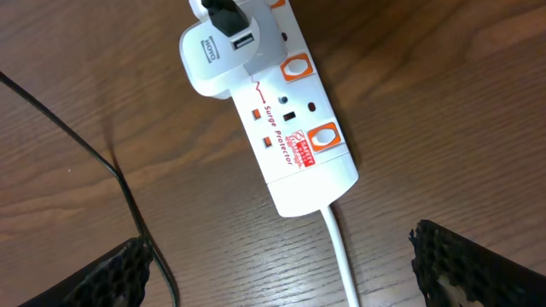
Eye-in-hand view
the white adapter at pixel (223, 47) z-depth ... 0.17 m
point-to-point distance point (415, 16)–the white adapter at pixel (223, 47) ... 0.14 m
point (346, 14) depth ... 0.21 m
